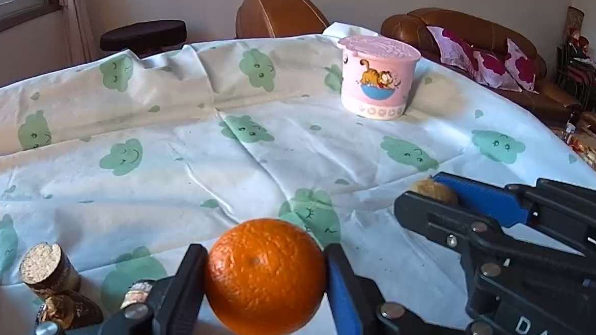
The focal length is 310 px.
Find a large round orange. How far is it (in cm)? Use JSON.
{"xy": [266, 278], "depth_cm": 9.6}
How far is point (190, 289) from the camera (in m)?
0.090
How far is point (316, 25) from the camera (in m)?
1.183
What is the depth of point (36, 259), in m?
0.141
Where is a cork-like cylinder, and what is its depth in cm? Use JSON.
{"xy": [45, 269], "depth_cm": 13.6}
